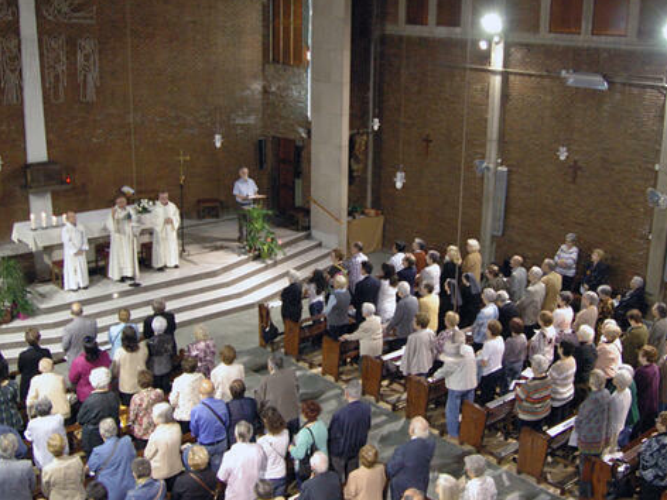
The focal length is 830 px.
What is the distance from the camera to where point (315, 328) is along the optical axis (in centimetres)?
1308

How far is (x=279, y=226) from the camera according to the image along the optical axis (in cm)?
1882

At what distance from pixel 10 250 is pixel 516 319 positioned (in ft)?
29.9

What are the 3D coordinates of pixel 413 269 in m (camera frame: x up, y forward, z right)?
(-0.30, 12.84, 1.24)

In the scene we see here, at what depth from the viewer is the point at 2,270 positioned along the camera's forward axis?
13402 mm

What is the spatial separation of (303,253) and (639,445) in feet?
29.8

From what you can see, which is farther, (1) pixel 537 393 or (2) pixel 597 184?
(2) pixel 597 184

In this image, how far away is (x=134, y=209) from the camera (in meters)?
15.3

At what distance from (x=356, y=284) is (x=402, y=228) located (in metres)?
5.88

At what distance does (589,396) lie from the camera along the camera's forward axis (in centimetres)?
883

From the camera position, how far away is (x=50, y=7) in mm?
16061

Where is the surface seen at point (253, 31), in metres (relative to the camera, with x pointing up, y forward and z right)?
(5.00, 18.88, -1.82)

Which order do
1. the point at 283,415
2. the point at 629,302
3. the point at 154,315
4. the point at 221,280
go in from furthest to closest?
the point at 221,280
the point at 629,302
the point at 154,315
the point at 283,415

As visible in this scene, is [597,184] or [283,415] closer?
[283,415]

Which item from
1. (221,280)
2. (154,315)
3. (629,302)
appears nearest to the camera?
(154,315)

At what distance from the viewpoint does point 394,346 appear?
12283 mm

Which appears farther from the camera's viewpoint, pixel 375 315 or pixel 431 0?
pixel 431 0

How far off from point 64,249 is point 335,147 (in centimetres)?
596

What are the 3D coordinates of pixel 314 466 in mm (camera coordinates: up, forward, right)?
(-1802, 6926, -157)

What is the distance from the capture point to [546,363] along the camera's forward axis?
9.62 metres

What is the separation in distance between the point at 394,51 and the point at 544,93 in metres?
3.78

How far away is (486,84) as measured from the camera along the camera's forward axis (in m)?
15.8

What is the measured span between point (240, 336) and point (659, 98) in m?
7.94
